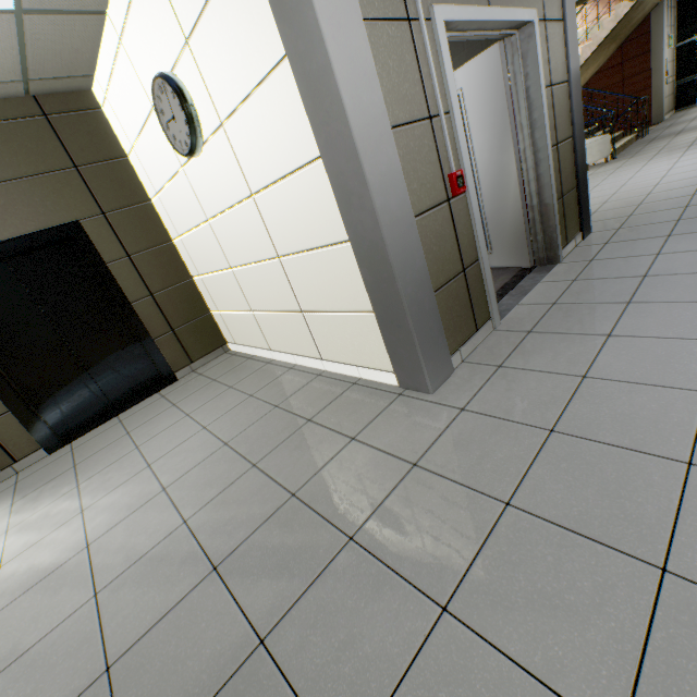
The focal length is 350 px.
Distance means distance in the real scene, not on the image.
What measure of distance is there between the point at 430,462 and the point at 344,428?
2.32 feet

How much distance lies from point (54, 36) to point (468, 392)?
4315 millimetres

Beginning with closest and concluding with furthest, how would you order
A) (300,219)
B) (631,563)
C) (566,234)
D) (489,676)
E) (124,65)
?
(489,676) → (631,563) → (300,219) → (124,65) → (566,234)

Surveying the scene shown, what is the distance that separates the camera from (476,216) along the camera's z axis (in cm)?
255

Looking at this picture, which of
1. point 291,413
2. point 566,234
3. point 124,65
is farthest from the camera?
point 566,234

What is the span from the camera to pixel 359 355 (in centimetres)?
280

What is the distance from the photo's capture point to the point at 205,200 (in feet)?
10.8

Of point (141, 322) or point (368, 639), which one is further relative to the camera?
point (141, 322)

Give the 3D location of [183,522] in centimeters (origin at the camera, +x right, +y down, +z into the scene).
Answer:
(-99, 104, 209)

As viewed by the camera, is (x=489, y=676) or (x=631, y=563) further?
(x=631, y=563)

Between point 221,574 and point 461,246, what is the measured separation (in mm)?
2450

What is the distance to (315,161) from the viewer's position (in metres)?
2.08

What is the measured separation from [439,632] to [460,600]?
12 centimetres

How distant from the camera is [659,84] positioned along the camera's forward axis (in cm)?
1112

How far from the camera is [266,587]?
5.01 ft

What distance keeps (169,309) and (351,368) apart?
9.39ft

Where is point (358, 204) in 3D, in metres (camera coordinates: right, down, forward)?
(0.06, -0.82, 1.97)

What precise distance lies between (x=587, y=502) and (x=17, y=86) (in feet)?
17.9

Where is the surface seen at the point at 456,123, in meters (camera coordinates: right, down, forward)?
(0.72, -1.49, 2.31)

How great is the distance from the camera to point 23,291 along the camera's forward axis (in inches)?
145

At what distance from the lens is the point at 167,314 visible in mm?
4477

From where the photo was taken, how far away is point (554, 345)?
239 cm

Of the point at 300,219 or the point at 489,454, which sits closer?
the point at 489,454
